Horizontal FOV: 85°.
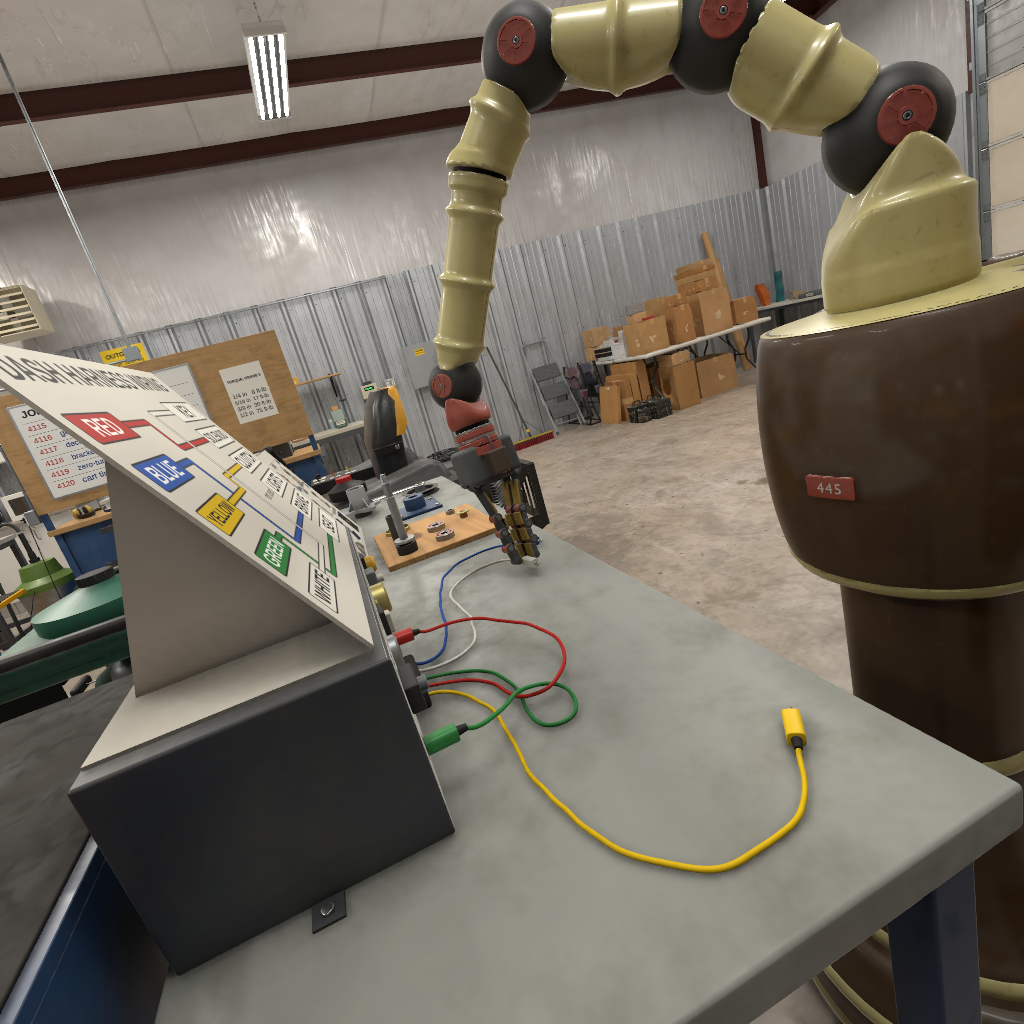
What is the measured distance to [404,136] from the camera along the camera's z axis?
672.1cm

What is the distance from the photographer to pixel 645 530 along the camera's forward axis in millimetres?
3347

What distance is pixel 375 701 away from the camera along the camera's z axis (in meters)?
0.394

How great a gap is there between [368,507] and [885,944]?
1396mm

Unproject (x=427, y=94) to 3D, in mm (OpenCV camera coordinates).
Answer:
(-950, -4693, 6312)

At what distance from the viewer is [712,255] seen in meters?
8.084

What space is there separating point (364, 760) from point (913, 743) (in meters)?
0.393

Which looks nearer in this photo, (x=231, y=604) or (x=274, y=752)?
(x=274, y=752)

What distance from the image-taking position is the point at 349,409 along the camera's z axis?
6.969 m

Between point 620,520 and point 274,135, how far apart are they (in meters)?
5.985

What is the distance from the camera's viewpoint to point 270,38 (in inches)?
157.28

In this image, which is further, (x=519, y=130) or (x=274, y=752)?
(x=519, y=130)

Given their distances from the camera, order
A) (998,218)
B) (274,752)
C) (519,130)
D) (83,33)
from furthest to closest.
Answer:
1. (998,218)
2. (83,33)
3. (519,130)
4. (274,752)

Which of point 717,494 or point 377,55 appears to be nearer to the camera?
point 717,494

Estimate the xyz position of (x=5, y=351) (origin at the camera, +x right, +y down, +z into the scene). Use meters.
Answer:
(-0.319, -0.101, 0.353)

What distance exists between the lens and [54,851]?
41.2 cm

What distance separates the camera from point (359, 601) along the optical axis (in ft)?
1.591

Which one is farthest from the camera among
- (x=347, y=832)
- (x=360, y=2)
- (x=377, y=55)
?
(x=377, y=55)

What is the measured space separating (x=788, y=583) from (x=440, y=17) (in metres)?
5.895

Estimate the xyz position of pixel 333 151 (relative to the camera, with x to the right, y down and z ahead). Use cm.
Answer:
(-206.3, -416.6, 648.8)

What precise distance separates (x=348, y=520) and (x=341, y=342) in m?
6.019

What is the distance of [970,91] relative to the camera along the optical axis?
18.920 feet

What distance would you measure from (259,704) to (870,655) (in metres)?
0.823
